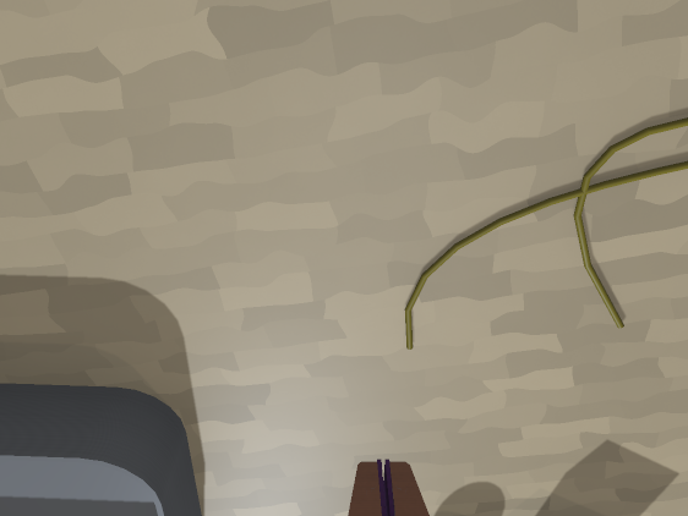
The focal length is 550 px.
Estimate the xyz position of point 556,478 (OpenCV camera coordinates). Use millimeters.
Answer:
(122, 127, 316)

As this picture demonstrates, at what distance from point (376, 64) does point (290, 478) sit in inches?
9.43

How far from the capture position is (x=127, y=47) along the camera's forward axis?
0.20 m

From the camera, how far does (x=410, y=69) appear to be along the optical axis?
7.83 inches

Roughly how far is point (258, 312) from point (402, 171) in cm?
9.6

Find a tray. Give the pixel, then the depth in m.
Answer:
[65,490], 0.328 m

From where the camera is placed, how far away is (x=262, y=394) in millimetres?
286

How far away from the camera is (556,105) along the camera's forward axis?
0.20m

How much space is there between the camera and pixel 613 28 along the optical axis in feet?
0.63

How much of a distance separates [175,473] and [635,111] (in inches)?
10.68

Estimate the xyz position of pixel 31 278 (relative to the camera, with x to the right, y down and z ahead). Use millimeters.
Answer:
(-145, 9, 250)

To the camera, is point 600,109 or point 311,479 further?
point 311,479

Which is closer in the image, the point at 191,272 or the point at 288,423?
the point at 191,272

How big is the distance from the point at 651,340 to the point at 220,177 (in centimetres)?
21.3

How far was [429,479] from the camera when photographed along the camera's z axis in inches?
12.57

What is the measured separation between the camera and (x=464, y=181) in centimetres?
22.1

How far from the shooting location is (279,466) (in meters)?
0.32

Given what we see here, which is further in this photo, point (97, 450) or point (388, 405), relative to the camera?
point (388, 405)
